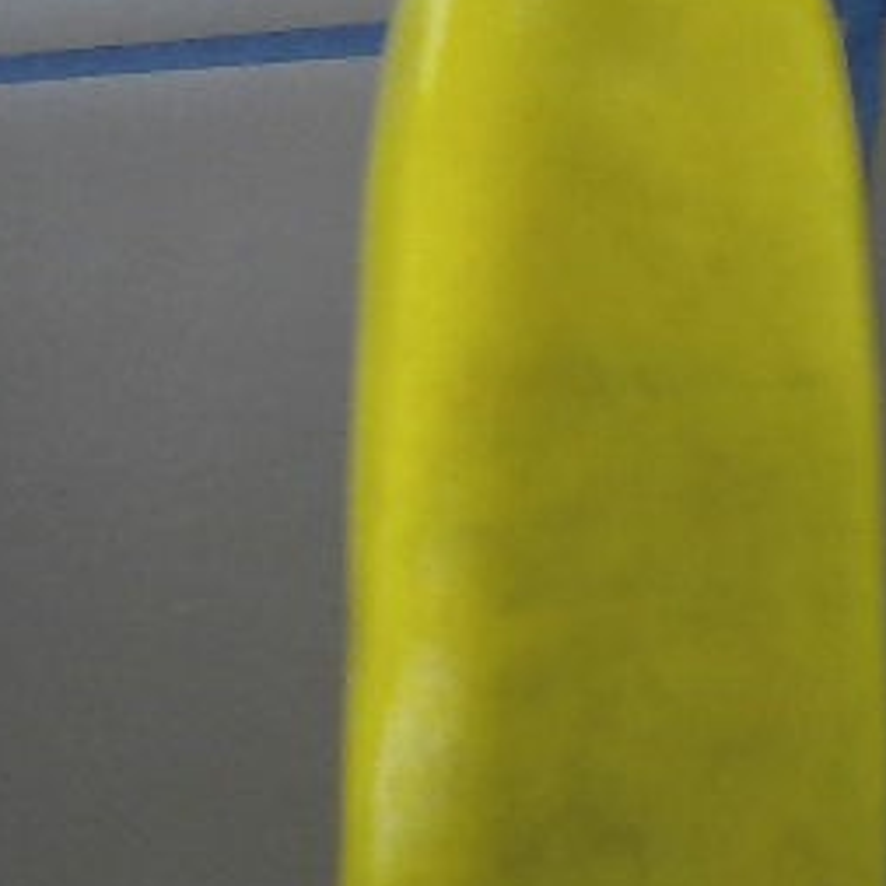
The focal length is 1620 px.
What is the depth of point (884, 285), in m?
0.374
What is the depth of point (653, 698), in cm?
11.9
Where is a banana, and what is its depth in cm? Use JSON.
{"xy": [618, 800], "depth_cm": 11.8}
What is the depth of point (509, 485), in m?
0.124
